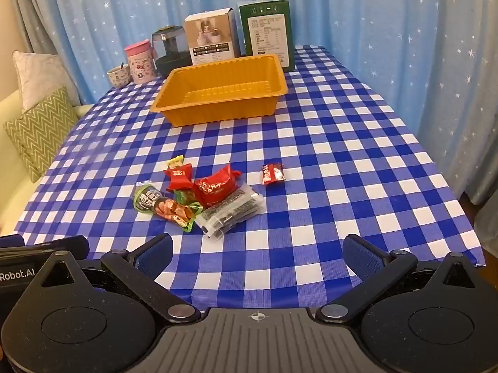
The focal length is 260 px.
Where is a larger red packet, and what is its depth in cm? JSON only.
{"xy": [216, 188], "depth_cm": 33.6}
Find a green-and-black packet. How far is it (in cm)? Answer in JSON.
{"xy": [164, 206], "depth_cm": 33.9}
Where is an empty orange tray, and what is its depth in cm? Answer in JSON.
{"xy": [223, 113], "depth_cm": 50.9}
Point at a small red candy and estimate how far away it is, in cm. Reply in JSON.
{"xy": [273, 173], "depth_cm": 37.6}
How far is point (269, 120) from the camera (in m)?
0.507
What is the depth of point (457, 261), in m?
0.066
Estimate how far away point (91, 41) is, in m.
1.074
